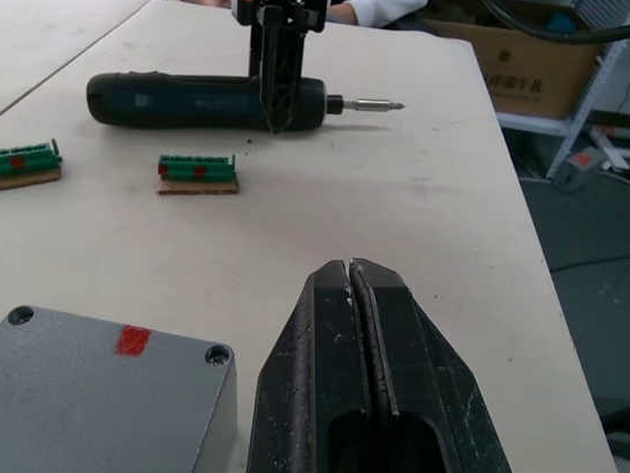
closer: the spot at (458, 399) or the lid located at (66, 403): the spot at (458, 399)
estimated 3D distance, the spot at (451, 58) to the spot at (510, 357): 0.38 m
the spot at (49, 177) depth (from camera): 0.28 m
proximity winner the spot at (163, 206) vs the spot at (451, 58): the spot at (163, 206)
the spot at (510, 357) camera range: 0.22 m
direct distance the spot at (33, 455)–the spot at (285, 154): 0.25 m
camera depth of the spot at (33, 455): 0.12 m
